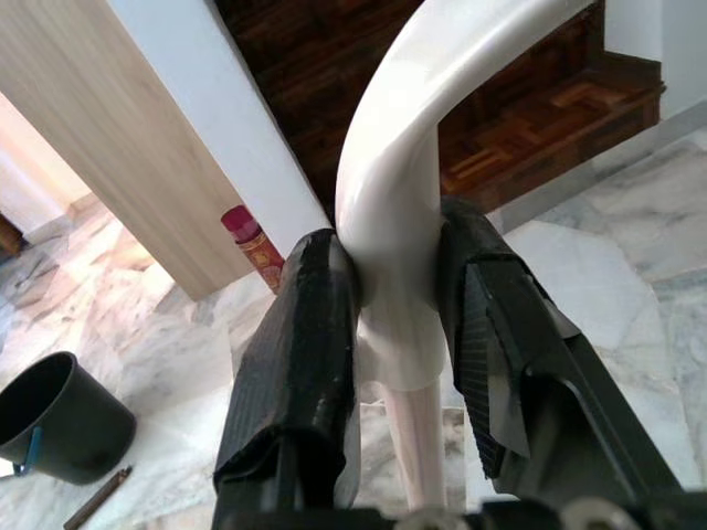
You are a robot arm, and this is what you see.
In terms of distance to the camera, between point 161,494 and point 622,370 the larger belongs to point 161,494.
The Euclidean distance from point 622,370 to point 682,373 measures 9.5 centimeters.
In the real scene, point 96,512 and point 161,494 are separated by 20.5 centimeters, point to point.
Point 610,273 lies at roughly 103.3 centimeters from the camera.
Point 623,491 and point 412,393 sit about 5.2 centimeters from each other.
The camera sees point 96,512 at a depth of 113.2 centimeters.
The distance from the camera to point 682,373 is 82.8 centimeters.
